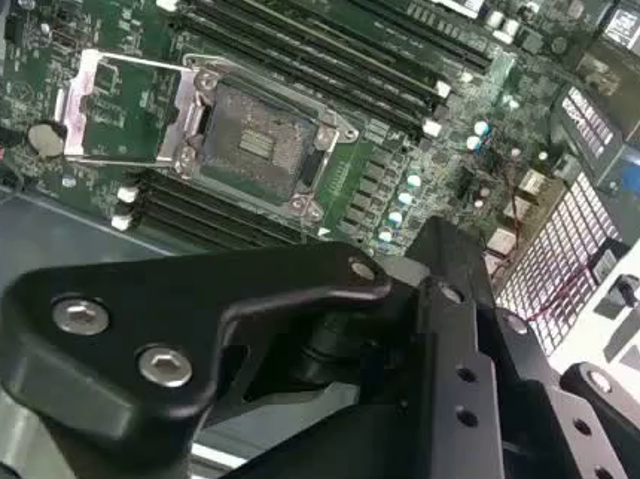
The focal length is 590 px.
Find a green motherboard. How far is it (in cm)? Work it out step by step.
Position in the image: (237, 88)
Edge pixels: (5, 98), (557, 98)
Span in pixels = 557 - 5 = 552 px
Actual span ~ 31.6 cm
Distance = focal length * actual span / span in pixels = 590 * 31.6 / 552 = 33.8 cm
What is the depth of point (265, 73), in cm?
32.3
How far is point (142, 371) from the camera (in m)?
0.07
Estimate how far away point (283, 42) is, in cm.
31.3
